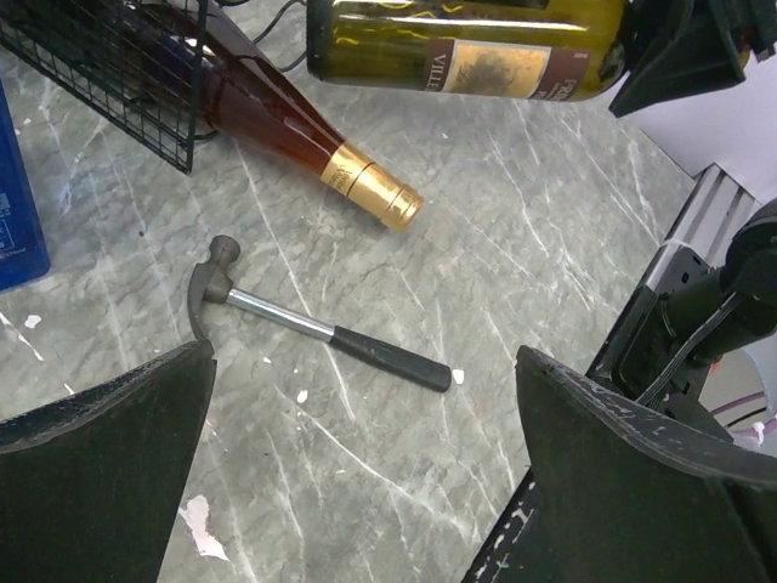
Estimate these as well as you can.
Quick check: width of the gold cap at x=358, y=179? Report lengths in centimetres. Something like 2.6 cm.
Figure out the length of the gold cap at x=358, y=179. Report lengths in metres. around 0.061 m
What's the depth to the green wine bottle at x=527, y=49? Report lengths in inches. Somewhere near 12.5 in.
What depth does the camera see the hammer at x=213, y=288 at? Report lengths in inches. The depth is 11.4 in.
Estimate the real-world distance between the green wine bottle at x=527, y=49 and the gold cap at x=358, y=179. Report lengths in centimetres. Approximately 12.9 cm.
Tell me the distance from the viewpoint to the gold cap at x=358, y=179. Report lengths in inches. Estimated at 12.7 in.
